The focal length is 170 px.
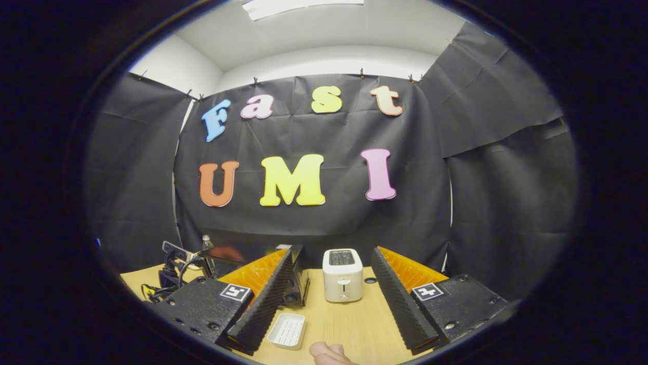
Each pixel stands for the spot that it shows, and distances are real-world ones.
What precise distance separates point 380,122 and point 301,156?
52.9cm

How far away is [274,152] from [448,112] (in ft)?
3.532

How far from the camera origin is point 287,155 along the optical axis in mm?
920

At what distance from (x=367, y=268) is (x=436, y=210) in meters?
0.548

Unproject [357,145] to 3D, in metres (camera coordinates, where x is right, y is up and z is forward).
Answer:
(0.186, 0.237, 0.902)

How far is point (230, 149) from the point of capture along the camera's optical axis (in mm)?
915

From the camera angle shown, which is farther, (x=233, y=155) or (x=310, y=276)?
(x=233, y=155)

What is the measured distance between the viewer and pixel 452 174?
30.28 inches

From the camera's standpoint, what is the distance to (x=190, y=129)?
36.11 inches

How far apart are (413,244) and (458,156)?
2.091ft

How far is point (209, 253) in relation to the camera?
40.7cm

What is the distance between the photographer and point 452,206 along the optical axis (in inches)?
30.80

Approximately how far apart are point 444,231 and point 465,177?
398 mm

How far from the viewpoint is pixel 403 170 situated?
2.858ft

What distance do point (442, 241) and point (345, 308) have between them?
787 mm

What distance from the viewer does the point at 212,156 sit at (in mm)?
905

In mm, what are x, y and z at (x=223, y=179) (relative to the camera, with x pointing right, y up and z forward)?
(-617, 24, 886)

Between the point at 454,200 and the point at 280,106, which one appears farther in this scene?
the point at 280,106

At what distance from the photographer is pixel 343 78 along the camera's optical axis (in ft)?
3.171

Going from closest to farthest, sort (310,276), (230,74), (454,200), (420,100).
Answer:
1. (310,276)
2. (454,200)
3. (420,100)
4. (230,74)

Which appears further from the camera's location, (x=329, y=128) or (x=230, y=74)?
(x=230, y=74)

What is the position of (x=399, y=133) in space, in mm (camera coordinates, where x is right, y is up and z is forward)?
(442, 329, 870)

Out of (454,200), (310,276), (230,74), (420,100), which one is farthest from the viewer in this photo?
(230,74)
